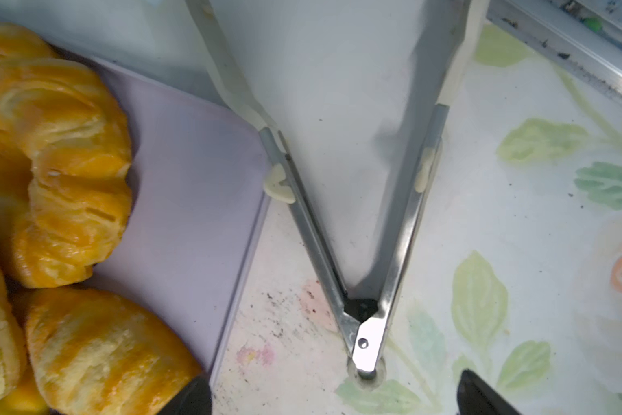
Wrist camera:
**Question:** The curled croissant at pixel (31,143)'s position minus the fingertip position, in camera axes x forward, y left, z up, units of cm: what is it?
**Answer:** 5.0, 15.5, 9.3

